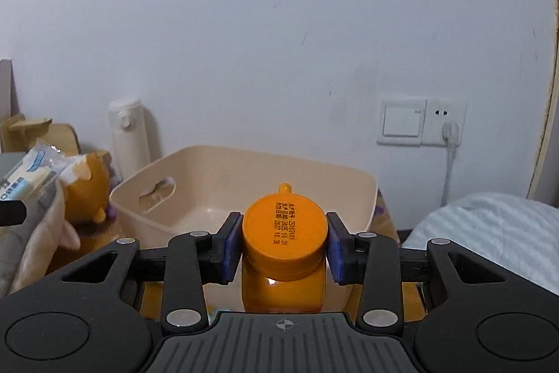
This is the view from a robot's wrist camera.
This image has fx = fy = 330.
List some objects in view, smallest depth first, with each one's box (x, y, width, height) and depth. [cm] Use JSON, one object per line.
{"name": "orange plush toy", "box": [59, 152, 51, 73], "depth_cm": 46.9}
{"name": "beige plastic basket", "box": [110, 146, 267, 165], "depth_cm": 52.1}
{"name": "white cylindrical bottle", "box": [108, 98, 42, 82], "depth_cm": 52.6}
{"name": "white plug", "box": [441, 122, 18, 84], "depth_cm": 56.4}
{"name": "white power socket", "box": [421, 98, 46, 49], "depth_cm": 57.1}
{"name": "white wall switch", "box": [376, 97, 50, 49], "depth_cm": 58.0}

